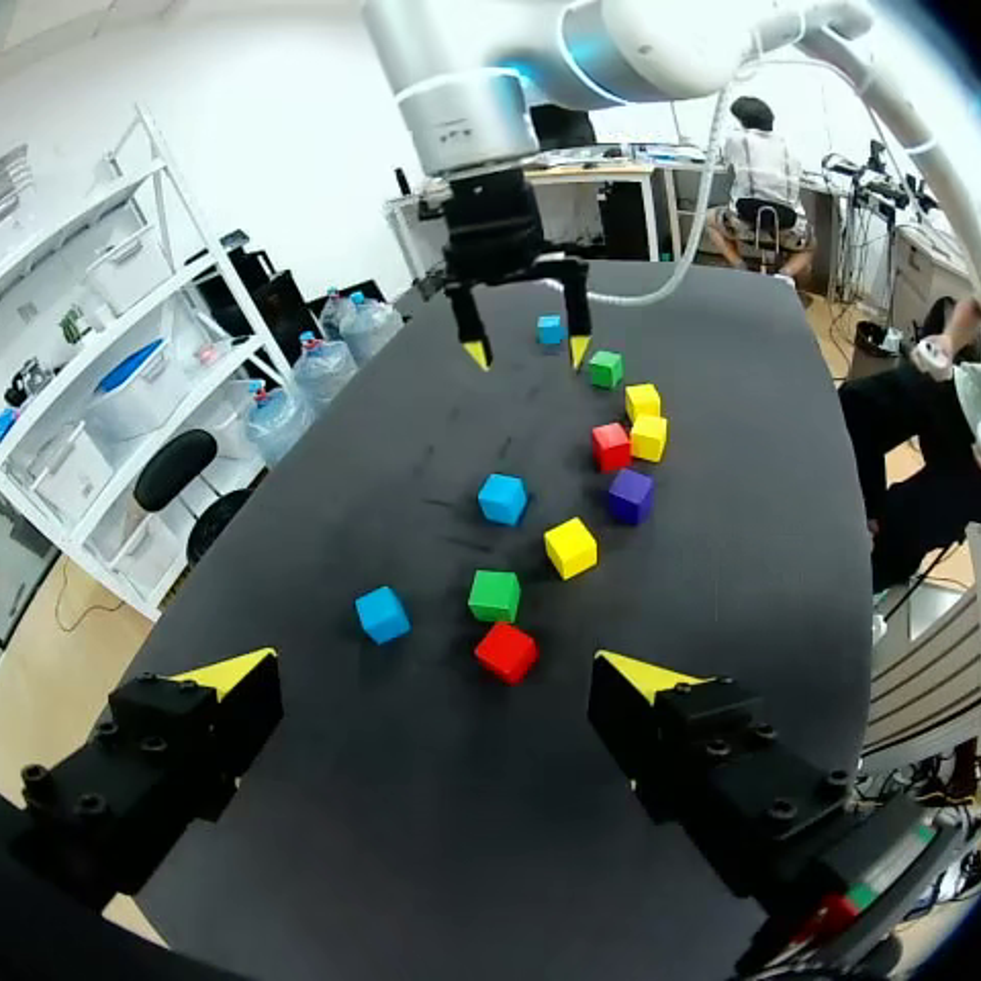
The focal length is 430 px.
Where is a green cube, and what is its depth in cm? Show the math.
Position in the image: (497, 591)
Opposite edges: (469, 596), (520, 596)
Span in the image = 520 − 469 = 51 px
Real span ≈ 3.7 cm
Distance from the camera = focal length × real span ÷ span in the image = 430 × 3.7 ÷ 51 = 31.2 cm
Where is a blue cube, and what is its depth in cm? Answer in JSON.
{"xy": [383, 618], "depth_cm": 31.9}
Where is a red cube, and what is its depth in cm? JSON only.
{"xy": [505, 648], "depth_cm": 27.3}
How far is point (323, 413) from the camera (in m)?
0.611
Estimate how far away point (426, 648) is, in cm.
32.4
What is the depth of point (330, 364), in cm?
165.0
